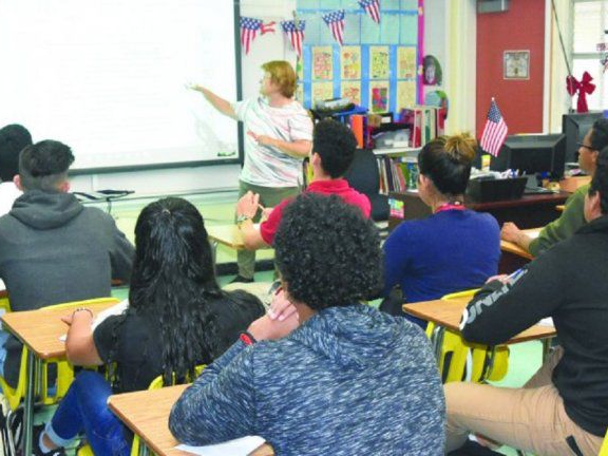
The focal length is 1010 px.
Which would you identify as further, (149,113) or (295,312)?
(149,113)

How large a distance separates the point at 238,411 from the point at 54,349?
3.84 ft

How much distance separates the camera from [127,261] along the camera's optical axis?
3.68 metres

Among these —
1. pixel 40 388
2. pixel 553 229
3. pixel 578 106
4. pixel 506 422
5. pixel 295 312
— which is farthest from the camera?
pixel 578 106

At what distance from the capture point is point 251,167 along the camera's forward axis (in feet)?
20.8

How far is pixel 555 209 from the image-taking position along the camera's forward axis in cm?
585

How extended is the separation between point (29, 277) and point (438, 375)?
1878mm

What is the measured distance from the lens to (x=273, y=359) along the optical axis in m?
1.86

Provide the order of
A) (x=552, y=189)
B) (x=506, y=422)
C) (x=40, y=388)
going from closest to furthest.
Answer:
(x=506, y=422), (x=40, y=388), (x=552, y=189)

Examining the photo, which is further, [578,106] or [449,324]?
[578,106]

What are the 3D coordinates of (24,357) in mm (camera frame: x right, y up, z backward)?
(-913, -423, -3300)

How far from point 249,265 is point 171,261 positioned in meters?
3.94

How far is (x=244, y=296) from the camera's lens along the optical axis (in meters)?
2.75

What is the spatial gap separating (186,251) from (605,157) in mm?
1199

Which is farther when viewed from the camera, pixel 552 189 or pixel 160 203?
pixel 552 189

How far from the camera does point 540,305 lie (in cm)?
263

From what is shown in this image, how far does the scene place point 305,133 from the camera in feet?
20.2

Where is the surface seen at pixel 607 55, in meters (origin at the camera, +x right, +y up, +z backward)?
(2.22, 1.26, -7.43)

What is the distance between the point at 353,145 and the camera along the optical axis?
168 inches

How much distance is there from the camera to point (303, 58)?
23.5ft

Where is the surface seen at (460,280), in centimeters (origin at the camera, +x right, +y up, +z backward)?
(55, -18, -358)

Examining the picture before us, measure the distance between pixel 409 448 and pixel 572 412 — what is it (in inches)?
36.9

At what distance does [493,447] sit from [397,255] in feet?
2.44
